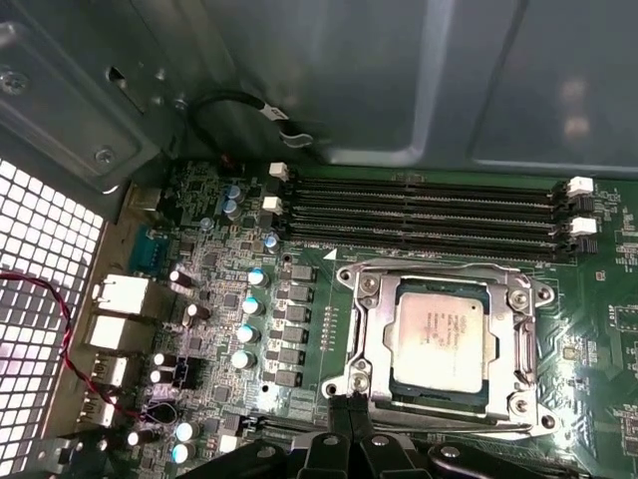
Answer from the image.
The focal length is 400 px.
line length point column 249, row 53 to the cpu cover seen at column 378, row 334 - 134 millimetres
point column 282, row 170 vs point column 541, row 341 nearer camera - Point column 541, row 341
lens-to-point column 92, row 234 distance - 184 millimetres
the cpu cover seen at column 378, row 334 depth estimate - 184 millimetres
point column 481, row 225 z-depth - 196 millimetres
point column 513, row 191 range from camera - 198 millimetres
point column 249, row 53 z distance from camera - 159 millimetres
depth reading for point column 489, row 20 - 126 millimetres
